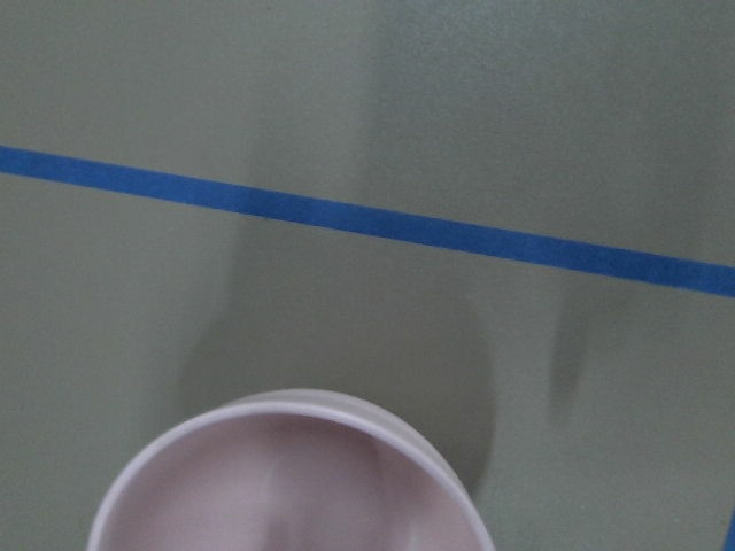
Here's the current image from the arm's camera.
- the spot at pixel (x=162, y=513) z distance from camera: 6.8 inches.
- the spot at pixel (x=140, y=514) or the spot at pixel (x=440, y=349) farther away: The spot at pixel (x=440, y=349).
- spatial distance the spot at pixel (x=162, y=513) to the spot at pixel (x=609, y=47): 8.3 inches.
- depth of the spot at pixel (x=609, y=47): 6.9 inches.
